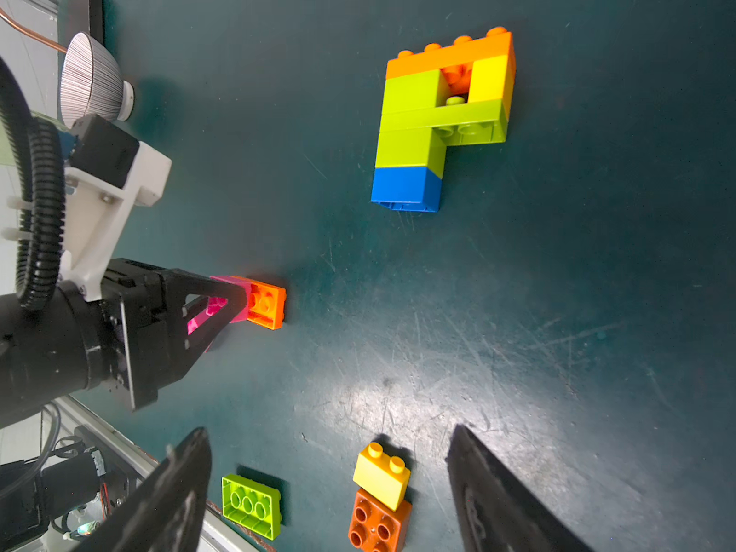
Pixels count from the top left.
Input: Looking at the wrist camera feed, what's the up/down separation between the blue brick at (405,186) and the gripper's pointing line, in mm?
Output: up 48 millimetres
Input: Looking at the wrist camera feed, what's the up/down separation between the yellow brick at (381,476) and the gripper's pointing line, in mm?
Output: down 114 millimetres
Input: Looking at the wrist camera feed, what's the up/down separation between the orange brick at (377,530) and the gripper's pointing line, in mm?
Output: down 135 millimetres
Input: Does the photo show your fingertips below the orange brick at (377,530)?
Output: no
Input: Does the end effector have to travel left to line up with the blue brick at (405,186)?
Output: no
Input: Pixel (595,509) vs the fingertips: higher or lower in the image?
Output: lower
